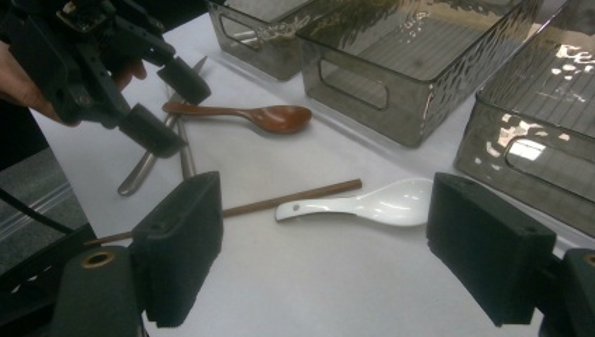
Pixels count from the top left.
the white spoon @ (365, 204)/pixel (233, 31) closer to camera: the white spoon @ (365, 204)
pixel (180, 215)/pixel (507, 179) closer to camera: pixel (180, 215)
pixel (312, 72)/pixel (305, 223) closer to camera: pixel (305, 223)
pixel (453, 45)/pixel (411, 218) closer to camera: pixel (411, 218)
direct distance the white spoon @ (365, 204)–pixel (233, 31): 29.9 cm
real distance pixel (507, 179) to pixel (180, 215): 25.0 cm
